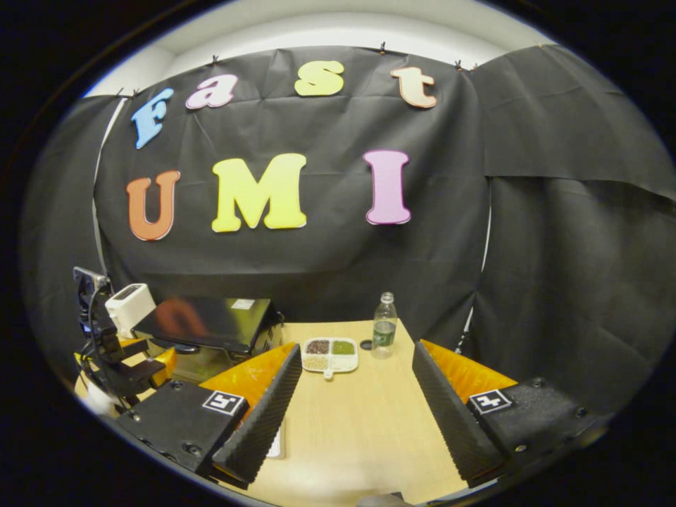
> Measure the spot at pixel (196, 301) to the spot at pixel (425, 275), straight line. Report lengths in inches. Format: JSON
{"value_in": 31.3}
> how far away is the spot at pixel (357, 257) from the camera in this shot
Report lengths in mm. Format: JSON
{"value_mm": 784}
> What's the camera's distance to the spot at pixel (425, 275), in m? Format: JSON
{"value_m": 0.817}
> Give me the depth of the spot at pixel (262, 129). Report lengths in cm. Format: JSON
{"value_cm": 67.2}
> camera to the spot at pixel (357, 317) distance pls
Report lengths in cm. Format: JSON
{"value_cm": 83.9}
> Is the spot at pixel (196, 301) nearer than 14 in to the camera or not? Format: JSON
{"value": false}
